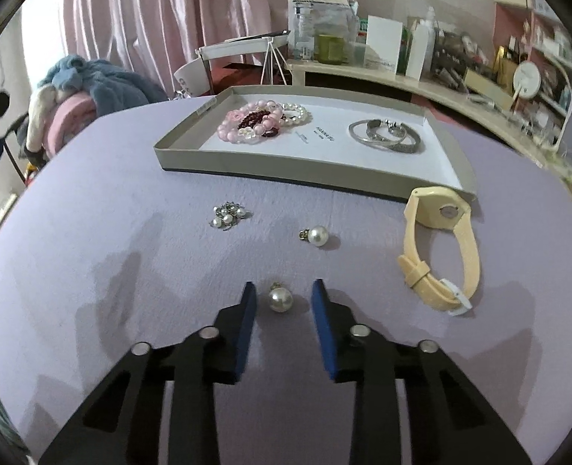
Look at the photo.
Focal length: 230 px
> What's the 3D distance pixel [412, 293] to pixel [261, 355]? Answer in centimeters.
9.5 centimeters.
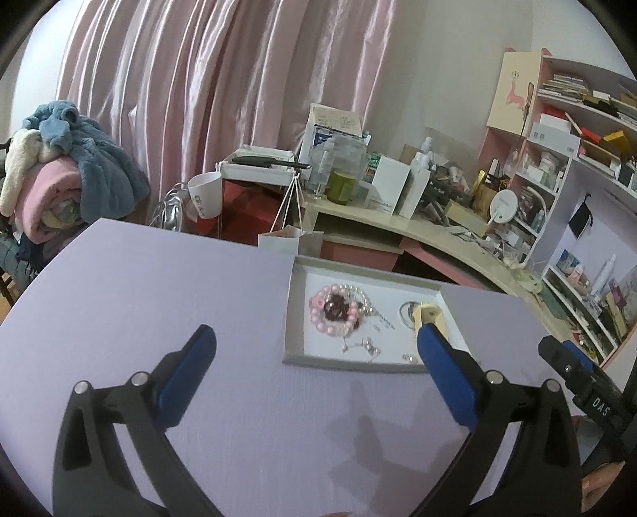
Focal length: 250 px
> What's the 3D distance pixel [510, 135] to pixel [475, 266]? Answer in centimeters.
78.5 centimeters.
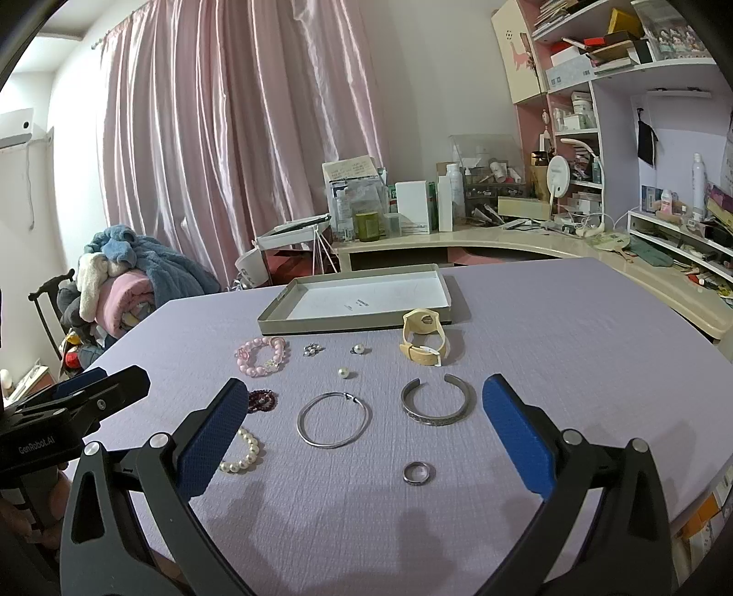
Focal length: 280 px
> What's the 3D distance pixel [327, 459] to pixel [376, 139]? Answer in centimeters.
114.3 centimeters.
